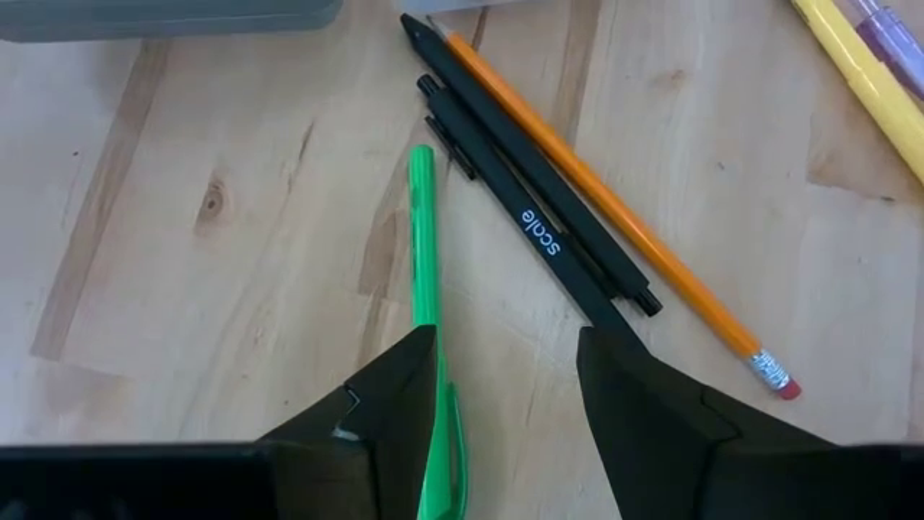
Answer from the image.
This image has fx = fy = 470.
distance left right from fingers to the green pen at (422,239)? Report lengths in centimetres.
2.6 centimetres to the left.
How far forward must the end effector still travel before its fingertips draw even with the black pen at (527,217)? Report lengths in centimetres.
6.6 centimetres.
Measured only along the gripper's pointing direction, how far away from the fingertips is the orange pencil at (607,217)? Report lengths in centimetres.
7.2 centimetres.
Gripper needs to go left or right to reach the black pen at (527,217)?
Right.
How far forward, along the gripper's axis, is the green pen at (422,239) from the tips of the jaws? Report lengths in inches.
2.5 inches.
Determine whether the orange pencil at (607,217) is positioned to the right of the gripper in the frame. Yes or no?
Yes.
